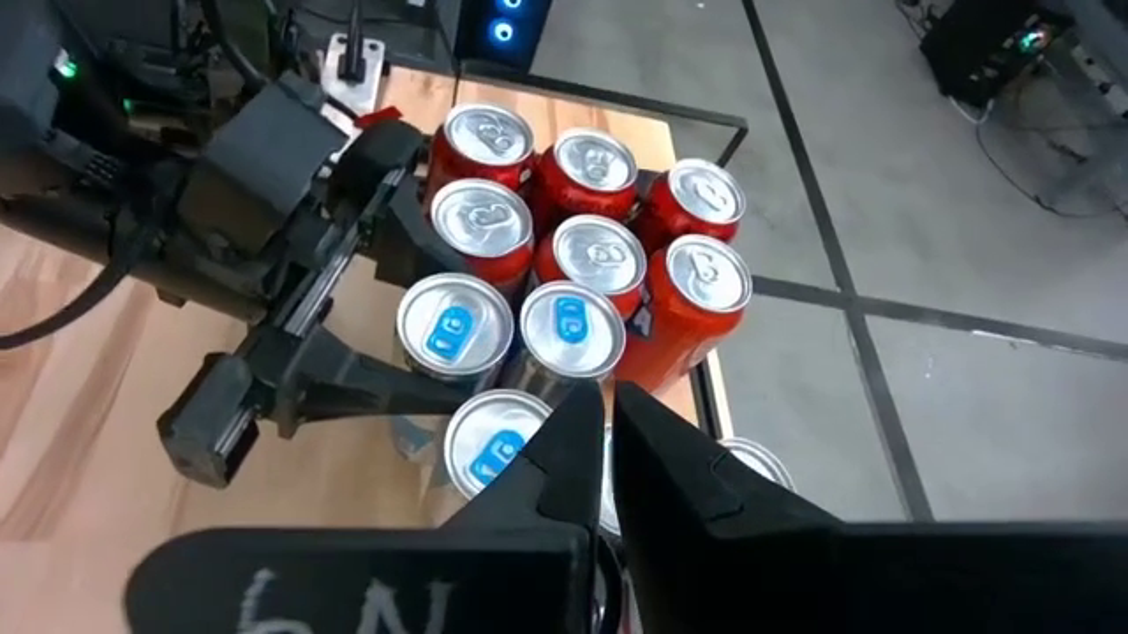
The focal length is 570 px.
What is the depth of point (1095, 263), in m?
2.392
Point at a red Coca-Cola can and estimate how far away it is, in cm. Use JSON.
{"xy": [483, 138], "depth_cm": 34.1}
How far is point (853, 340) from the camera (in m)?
1.756
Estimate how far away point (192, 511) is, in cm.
34.6
